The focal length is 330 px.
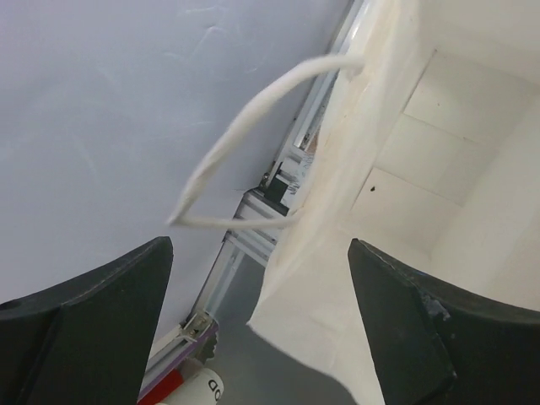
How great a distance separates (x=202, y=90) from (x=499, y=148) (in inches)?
11.94

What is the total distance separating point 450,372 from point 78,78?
20.5 cm

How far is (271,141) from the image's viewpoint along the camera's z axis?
450 millimetres

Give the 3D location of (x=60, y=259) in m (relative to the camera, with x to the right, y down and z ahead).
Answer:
(-0.149, 0.040, 0.241)

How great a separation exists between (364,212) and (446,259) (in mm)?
104

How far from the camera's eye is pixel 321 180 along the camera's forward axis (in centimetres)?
18.8

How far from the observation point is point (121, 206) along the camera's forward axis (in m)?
0.266

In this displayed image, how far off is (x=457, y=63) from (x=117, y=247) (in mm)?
381

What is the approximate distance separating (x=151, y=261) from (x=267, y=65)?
266 mm

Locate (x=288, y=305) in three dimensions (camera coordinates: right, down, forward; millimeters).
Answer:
(16, 63, 208)

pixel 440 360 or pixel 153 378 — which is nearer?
pixel 440 360

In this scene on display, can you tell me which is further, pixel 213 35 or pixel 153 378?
pixel 153 378

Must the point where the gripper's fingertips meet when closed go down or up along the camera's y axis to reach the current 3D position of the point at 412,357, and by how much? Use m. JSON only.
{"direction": "down", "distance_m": 0.022}

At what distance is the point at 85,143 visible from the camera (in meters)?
0.204

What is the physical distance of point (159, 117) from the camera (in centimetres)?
24.5

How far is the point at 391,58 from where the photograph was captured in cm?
21.7

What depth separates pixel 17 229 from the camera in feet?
0.645

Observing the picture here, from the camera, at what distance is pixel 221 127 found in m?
0.327

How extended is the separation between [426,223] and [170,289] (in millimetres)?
343

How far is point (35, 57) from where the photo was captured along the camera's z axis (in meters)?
0.155

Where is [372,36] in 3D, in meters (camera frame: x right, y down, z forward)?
(0.052, -0.080, 0.156)

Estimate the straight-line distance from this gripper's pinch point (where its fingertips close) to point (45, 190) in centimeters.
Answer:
14.2

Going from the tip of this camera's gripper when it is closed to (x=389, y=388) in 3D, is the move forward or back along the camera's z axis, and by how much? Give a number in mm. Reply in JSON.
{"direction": "back", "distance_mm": 47}

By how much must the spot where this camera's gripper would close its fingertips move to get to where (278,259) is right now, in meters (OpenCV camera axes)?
(0.010, 0.013, 0.044)

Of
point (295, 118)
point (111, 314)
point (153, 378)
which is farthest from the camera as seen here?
point (153, 378)

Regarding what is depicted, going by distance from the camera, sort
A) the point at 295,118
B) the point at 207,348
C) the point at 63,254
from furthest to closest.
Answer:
the point at 207,348 > the point at 295,118 > the point at 63,254

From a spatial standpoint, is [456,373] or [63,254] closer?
[456,373]
